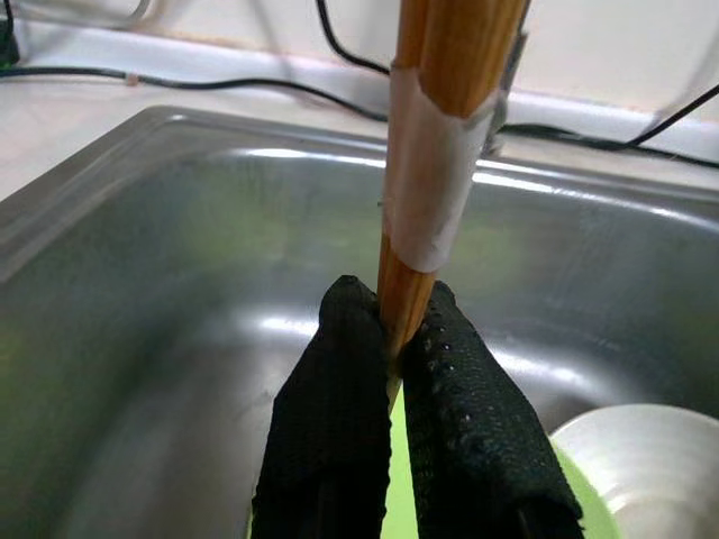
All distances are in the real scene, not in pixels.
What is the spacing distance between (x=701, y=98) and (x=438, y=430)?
1.426 ft

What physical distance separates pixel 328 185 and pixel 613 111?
0.893 ft

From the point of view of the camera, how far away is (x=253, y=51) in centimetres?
40.1

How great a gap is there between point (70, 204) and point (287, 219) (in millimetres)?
147

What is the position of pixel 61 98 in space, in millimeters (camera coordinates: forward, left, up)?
(351, 236, 131)

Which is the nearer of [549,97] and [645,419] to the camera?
[645,419]

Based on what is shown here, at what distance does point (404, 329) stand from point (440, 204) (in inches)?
0.96

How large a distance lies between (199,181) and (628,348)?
375 mm

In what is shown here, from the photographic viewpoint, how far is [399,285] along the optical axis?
68 millimetres

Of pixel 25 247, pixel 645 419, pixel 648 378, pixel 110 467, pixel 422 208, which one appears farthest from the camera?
pixel 648 378

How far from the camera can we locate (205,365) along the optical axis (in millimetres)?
363

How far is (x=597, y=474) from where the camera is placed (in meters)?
0.320

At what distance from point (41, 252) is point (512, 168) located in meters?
0.310

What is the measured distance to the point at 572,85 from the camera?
39.7 centimetres

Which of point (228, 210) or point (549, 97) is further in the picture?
point (549, 97)

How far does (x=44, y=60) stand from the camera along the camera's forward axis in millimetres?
392

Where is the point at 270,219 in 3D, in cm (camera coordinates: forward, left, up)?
(34.6, 6.9, 3.4)

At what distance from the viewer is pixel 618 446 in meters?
0.324

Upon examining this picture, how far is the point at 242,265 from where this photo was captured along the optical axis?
35.5 centimetres

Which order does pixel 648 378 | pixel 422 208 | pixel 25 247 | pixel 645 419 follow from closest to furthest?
1. pixel 422 208
2. pixel 25 247
3. pixel 645 419
4. pixel 648 378

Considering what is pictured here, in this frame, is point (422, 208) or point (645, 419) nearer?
point (422, 208)

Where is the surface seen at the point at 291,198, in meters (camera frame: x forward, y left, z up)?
(0.343, 0.052, 0.050)

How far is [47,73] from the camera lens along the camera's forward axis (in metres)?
0.366
